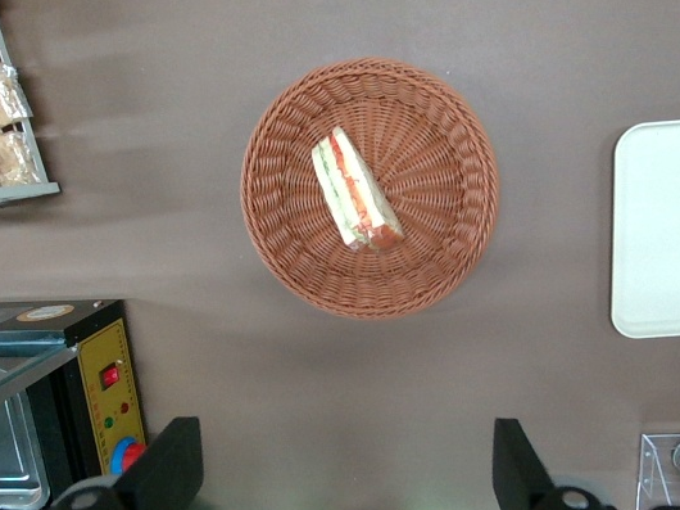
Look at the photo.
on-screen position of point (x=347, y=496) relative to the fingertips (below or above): below
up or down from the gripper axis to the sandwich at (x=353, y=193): up
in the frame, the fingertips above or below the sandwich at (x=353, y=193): below
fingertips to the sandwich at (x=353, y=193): 38 centimeters
